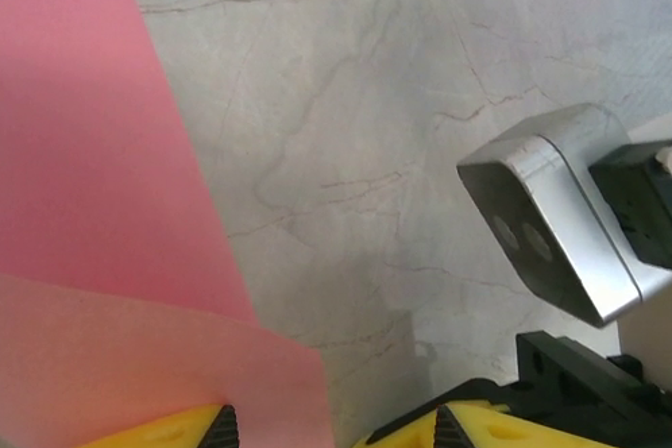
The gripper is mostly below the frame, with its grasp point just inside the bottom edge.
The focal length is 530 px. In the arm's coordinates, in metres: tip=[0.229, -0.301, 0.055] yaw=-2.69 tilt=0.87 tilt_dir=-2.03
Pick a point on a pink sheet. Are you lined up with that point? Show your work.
Pink sheet: at (43, 346)
Where the gripper would land, going straight down: (297, 419)
Offset right in the image ≈ -0.044 m
Offset up in the image ≈ 0.019 m
Image right, in the arm's axes = (cos(yaw), sin(yaw)) = (cos(-2.69), sin(-2.69)) = (-0.900, -0.436)
Image up, in the arm's axes = (-sin(yaw), cos(yaw)) = (0.436, -0.900)
Move = offset right × image right + offset up × image up = -0.044 × (-0.900, -0.436) + 0.019 × (0.436, -0.900) = (0.048, 0.002) m
New position = tip + move = (0.229, -0.301) + (0.048, 0.002) = (0.277, -0.299) m
Distance to move = √(0.048² + 0.002²) = 0.048 m
Lined up (within 0.02 m)? 0.048 ≥ 0.02, so no
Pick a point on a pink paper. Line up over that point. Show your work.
Pink paper: at (82, 197)
Where the gripper would land, going straight down: (297, 419)
Offset right in the image ≈ -0.032 m
Offset up in the image ≈ 0.042 m
Image right, in the arm's axes = (cos(yaw), sin(yaw)) = (cos(-2.69), sin(-2.69)) = (-0.900, -0.436)
Image up, in the arm's axes = (-sin(yaw), cos(yaw)) = (0.436, -0.900)
Move = offset right × image right + offset up × image up = -0.032 × (-0.900, -0.436) + 0.042 × (0.436, -0.900) = (0.047, -0.024) m
New position = tip + move = (0.229, -0.301) + (0.047, -0.024) = (0.276, -0.325) m
Distance to move = √(0.047² + (-0.024)²) = 0.053 m
Already lined up (within 0.02 m)? 0.053 ≥ 0.02, so no
